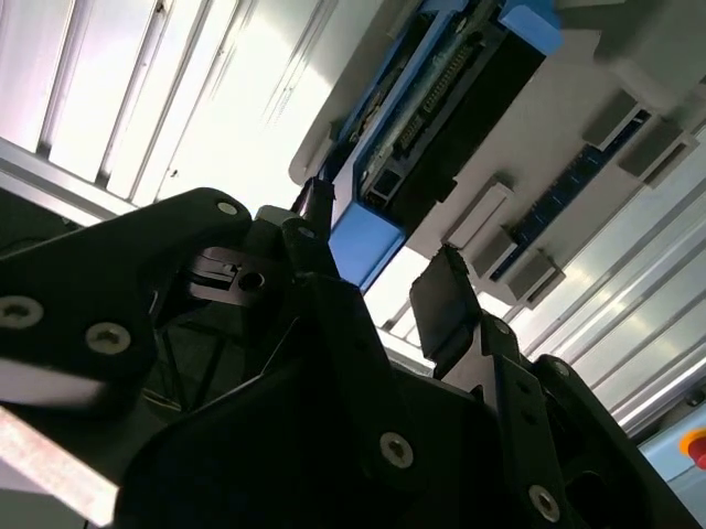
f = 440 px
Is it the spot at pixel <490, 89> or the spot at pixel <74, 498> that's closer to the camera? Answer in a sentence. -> The spot at pixel <74, 498> is closest.
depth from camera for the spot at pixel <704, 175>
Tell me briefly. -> Maybe 30.0 cm.
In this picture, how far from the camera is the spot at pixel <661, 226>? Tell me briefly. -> Around 32.0 cm.
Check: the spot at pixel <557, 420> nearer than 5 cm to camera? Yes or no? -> No
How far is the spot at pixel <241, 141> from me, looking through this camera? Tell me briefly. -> Estimated at 28.9 cm.
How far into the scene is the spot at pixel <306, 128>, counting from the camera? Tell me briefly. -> Approximately 28.5 cm.
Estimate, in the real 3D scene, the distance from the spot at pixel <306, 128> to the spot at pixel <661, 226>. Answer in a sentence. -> They're about 26.7 cm apart.
